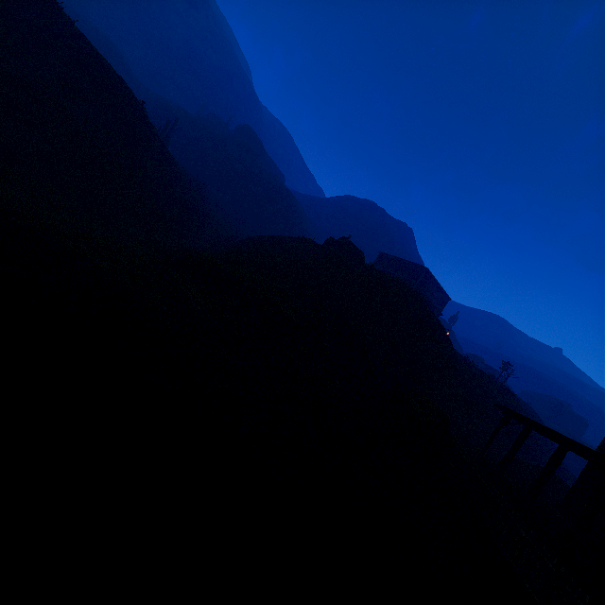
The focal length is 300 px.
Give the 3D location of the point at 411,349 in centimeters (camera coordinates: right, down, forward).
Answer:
(756, 324, 2095)

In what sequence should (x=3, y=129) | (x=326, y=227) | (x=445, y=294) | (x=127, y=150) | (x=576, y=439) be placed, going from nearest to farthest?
1. (x=3, y=129)
2. (x=127, y=150)
3. (x=445, y=294)
4. (x=576, y=439)
5. (x=326, y=227)

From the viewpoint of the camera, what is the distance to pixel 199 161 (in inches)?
2029

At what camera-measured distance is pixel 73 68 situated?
20438 mm

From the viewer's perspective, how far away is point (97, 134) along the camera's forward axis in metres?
20.8

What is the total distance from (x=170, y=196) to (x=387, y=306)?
69.5ft

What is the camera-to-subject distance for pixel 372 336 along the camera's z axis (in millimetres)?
20250

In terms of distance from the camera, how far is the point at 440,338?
2256 centimetres

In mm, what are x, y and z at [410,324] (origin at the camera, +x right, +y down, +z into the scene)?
(7900, 1621, 22078)

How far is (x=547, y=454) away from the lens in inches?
1241

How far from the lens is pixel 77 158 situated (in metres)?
19.4

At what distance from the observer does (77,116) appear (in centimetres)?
1992

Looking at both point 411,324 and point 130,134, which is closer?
point 411,324

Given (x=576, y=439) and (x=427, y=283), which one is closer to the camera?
(x=427, y=283)

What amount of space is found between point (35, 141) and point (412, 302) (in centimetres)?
2667

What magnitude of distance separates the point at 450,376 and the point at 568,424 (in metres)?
53.7

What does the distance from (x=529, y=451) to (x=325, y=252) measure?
84.0 ft

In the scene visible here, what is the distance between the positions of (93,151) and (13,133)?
398 centimetres

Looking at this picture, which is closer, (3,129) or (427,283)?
(3,129)

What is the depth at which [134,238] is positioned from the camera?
19.6 m

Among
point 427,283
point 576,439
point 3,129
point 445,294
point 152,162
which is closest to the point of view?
point 3,129

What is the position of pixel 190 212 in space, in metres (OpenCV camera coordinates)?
(-11.19, -9.02, 30.22)

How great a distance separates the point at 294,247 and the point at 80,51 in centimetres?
2057
